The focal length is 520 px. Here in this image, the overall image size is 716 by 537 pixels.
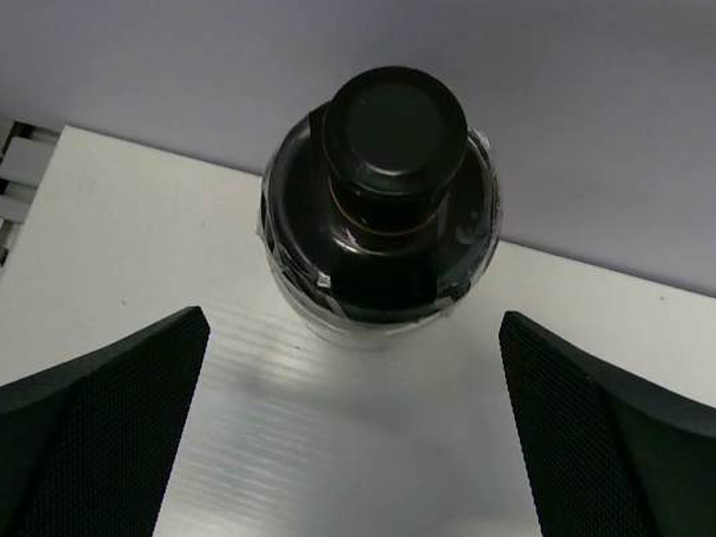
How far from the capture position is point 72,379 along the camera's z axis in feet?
0.31

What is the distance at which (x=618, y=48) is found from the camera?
0.331 ft

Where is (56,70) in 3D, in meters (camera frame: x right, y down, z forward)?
(-0.102, -0.067, 0.175)

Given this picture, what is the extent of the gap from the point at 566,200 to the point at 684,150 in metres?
0.05

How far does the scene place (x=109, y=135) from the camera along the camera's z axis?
0.736ft

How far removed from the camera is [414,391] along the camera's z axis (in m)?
0.21

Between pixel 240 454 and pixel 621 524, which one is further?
pixel 240 454

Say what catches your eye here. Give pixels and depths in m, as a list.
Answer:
- back wall (585,56): 0.105 m
- black-capped bottle (379,190): 0.078 m

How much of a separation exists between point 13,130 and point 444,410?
23.0 cm

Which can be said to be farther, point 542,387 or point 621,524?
point 542,387

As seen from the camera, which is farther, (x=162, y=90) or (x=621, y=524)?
(x=162, y=90)

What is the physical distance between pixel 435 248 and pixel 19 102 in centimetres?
19.8

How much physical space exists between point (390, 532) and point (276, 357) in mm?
81

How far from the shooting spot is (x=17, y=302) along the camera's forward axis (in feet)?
0.70

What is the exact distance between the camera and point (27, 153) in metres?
0.23

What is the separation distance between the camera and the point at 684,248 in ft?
0.61

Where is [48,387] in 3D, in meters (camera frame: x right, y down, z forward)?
(-0.053, 0.021, 0.090)

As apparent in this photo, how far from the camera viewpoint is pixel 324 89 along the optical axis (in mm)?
146
